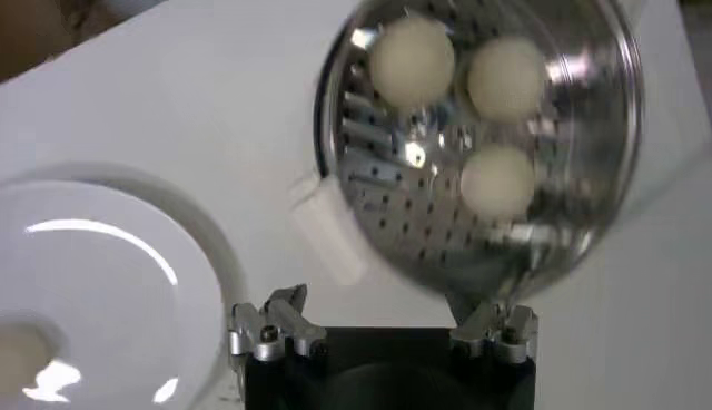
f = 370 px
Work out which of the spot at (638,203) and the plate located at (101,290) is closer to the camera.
plate located at (101,290)

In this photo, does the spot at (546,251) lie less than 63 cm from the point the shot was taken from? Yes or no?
yes

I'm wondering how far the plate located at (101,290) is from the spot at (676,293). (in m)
0.902

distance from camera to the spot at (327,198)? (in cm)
27.8

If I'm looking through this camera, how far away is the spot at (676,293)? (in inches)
25.5

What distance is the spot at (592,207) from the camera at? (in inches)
13.6

